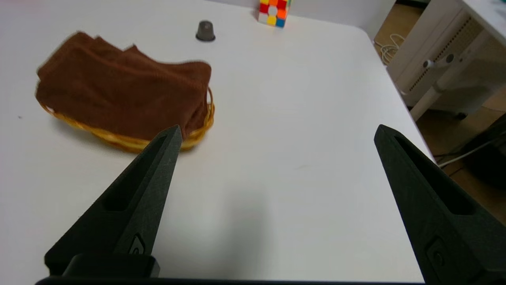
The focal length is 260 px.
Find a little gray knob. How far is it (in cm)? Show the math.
Pixel: (205, 31)
Opposite edges: (205, 19), (205, 42)
Apparent size = 42 - 19 = 23 px
Actual size ~ 3.8 cm
Distance from the camera = focal length * actual size / apparent size = 260 * 3.8 / 23 = 43.0 cm
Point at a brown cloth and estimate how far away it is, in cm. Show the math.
Pixel: (123, 87)
Opposite edges: (39, 68), (206, 109)
Apparent size = sqrt((206 - 39)**2 + (109 - 68)**2) = 172 px
Actual size ~ 16.0 cm
Distance from the camera = focal length * actual size / apparent size = 260 * 16.0 / 172 = 24.2 cm
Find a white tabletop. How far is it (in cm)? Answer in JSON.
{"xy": [292, 119], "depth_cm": 35.4}
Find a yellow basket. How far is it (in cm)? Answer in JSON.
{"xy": [130, 143], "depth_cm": 25.3}
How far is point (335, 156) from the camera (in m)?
0.323
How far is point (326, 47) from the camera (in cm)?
48.9
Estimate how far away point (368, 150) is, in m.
0.338
